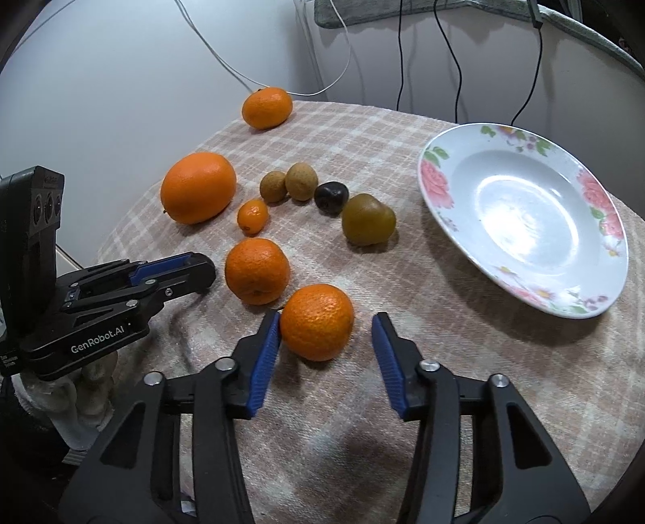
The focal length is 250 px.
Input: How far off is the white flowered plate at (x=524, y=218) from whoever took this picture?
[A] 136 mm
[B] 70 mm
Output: A
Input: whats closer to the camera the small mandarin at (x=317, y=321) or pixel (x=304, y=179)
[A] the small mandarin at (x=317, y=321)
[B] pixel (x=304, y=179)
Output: A
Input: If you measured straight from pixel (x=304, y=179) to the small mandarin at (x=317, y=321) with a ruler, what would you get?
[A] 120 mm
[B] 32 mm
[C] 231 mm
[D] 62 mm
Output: A
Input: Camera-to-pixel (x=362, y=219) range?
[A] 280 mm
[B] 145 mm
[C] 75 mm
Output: B
